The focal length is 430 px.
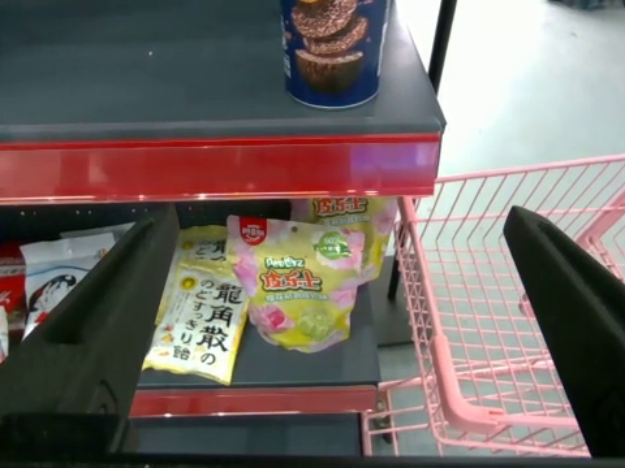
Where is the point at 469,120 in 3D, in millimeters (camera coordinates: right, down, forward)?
(729, -530, 1985)

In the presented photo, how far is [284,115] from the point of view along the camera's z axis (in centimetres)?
27.3

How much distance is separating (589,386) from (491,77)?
242.2 cm

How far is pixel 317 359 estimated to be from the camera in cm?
63.4

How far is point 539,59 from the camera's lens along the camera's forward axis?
2294 millimetres

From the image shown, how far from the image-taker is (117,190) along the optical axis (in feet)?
0.883

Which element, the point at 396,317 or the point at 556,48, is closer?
the point at 396,317

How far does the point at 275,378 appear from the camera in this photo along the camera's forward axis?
614 mm

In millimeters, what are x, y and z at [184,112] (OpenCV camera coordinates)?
(-83, -79, 275)

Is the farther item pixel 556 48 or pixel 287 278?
pixel 556 48

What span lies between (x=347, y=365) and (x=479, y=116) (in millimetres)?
1729

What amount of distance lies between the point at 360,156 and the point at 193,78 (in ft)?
0.459

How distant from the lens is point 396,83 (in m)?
0.303

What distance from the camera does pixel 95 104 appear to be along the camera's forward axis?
28.5 cm

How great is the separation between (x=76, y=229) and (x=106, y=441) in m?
0.800

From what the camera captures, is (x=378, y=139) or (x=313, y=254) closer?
(x=378, y=139)

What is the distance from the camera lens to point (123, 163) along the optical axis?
0.263 meters
